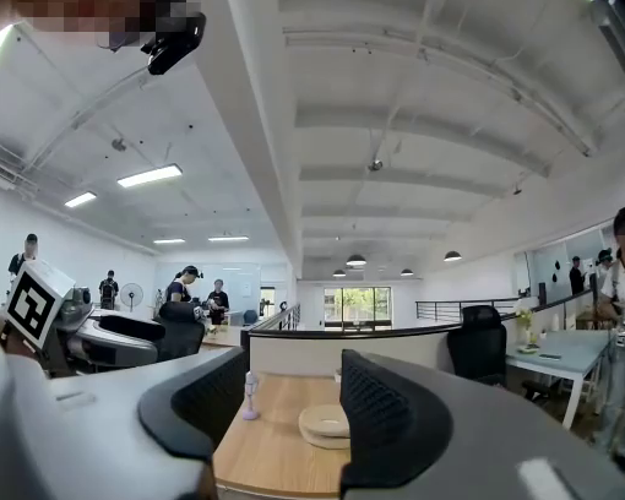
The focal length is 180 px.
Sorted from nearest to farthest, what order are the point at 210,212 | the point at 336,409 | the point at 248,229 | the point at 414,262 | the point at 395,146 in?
1. the point at 336,409
2. the point at 395,146
3. the point at 210,212
4. the point at 248,229
5. the point at 414,262

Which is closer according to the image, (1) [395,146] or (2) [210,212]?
(1) [395,146]

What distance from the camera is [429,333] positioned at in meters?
1.109

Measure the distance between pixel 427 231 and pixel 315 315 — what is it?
16.873ft

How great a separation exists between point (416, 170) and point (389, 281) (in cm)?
432.4

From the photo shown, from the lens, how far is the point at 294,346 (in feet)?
3.513

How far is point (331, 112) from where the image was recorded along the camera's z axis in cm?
234.6

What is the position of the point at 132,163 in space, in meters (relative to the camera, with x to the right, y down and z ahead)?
(-3.552, -1.855, 2.569)

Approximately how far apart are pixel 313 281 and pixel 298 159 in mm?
4473

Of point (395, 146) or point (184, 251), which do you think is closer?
point (395, 146)

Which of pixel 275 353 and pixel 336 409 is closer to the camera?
pixel 336 409

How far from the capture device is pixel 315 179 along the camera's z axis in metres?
3.769

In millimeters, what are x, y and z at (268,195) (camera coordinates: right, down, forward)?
(-398, -514, 1667)

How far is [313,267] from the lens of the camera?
6.939 metres

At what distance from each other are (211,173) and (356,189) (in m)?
3.265

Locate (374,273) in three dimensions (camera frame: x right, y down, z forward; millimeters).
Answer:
(2386, 895, 6972)

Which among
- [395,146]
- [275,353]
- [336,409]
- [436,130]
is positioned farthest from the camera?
[395,146]

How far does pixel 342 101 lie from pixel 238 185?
2.836 meters

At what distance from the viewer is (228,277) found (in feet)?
18.849

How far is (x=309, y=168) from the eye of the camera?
3.659m

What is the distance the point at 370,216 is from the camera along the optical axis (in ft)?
17.328

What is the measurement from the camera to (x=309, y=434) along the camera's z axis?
1.431 ft

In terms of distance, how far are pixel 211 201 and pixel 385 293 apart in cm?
666.6
